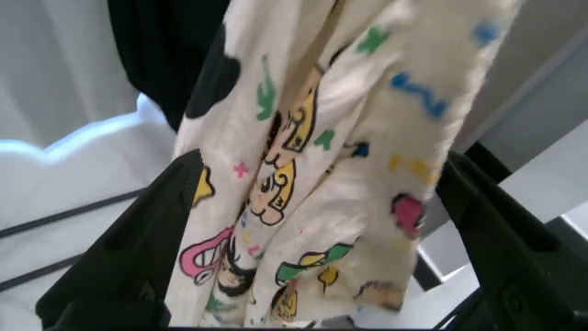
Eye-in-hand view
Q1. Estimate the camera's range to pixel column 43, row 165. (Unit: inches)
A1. 34.3 inches

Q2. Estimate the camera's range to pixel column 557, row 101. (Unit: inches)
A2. 44.0 inches

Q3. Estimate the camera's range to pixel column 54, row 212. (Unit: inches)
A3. 31.7 inches

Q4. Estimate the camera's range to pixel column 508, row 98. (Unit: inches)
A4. 45.1 inches

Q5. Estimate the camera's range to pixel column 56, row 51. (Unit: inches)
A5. 33.1 inches

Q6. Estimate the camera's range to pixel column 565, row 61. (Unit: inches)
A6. 40.2 inches

